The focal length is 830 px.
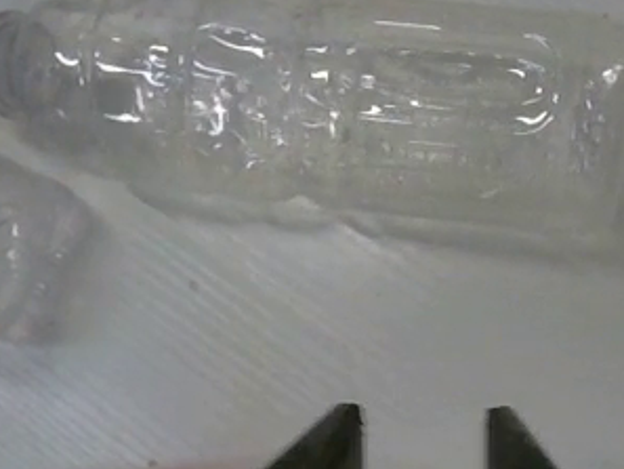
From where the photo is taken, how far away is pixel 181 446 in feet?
0.931

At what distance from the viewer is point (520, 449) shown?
0.362 ft

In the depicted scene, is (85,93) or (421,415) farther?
(85,93)

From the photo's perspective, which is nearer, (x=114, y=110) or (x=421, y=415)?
(x=421, y=415)

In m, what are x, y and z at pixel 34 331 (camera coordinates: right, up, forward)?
(-0.094, -0.034, 0.301)

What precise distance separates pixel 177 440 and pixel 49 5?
0.157 meters

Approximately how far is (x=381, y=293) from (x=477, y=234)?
3.7 centimetres

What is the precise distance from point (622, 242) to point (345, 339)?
9.6cm

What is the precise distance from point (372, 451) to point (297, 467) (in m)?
0.167

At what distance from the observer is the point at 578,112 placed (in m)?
0.263

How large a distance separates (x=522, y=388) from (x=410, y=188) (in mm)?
75

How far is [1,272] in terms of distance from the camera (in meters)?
0.305

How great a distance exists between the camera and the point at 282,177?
0.285 m

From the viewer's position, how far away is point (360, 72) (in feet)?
0.927

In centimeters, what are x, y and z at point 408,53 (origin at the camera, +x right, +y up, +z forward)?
(3.3, 6.0, 27.9)

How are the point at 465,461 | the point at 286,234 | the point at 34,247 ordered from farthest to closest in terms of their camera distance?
the point at 34,247 → the point at 286,234 → the point at 465,461

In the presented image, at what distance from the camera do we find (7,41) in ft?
1.027

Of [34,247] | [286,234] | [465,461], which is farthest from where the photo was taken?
[34,247]

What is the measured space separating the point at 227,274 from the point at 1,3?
0.126 m

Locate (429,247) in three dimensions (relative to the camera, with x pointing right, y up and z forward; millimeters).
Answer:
(39, -4, 270)

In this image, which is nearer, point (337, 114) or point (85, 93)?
point (337, 114)

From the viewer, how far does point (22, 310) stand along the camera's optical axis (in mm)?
303

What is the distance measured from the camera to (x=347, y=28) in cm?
28.5
